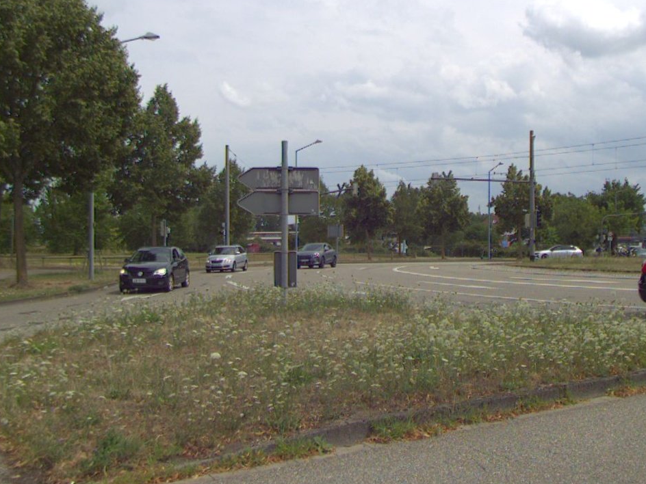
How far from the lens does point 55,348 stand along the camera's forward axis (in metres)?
7.81

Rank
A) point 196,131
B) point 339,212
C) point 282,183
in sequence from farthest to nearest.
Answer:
point 339,212 > point 196,131 > point 282,183

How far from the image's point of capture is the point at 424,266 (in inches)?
1257

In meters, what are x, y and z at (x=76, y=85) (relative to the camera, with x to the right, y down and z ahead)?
(-7.73, -4.74, 21.29)

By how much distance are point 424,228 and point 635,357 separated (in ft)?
216

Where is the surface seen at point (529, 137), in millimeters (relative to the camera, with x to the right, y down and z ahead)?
(14246, -6910, 46101)

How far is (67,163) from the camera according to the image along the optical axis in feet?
84.4

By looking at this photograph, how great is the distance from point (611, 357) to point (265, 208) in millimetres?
8643

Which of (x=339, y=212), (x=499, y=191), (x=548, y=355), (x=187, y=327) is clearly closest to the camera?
(x=548, y=355)

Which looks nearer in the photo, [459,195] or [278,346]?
[278,346]

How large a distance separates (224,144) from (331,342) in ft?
140

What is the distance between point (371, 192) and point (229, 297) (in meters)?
53.6

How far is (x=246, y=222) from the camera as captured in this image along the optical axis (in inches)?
2631

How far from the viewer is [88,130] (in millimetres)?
22100

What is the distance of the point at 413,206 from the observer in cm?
7291

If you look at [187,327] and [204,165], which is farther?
[204,165]

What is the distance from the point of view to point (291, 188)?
14438 millimetres

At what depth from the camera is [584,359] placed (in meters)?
7.07

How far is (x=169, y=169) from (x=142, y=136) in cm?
383

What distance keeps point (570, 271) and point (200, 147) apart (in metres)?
27.4

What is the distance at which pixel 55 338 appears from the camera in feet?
30.0

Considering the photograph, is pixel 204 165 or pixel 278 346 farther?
pixel 204 165

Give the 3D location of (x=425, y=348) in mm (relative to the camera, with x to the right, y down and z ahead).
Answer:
(1071, 1067, 6997)
